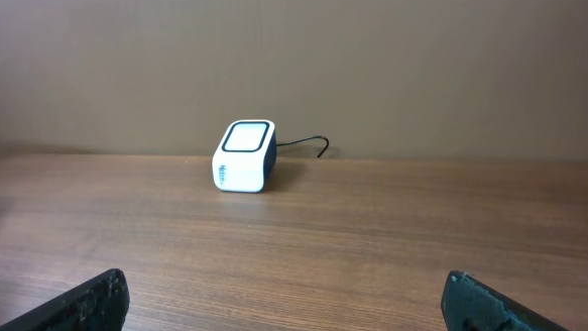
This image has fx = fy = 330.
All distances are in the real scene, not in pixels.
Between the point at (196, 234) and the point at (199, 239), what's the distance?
~1.5 centimeters
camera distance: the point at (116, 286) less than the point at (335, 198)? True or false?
true
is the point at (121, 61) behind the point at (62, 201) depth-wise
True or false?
true
